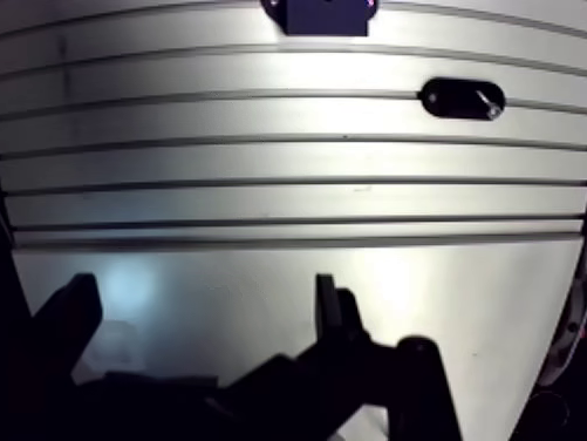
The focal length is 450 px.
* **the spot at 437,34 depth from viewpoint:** 17.6 inches
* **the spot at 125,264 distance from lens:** 20.9 inches
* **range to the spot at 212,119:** 18.8 inches
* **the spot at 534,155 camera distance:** 20.0 inches
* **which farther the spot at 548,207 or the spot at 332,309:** the spot at 548,207
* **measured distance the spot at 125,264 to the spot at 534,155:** 21.0 inches
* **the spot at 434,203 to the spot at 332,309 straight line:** 16.7 inches
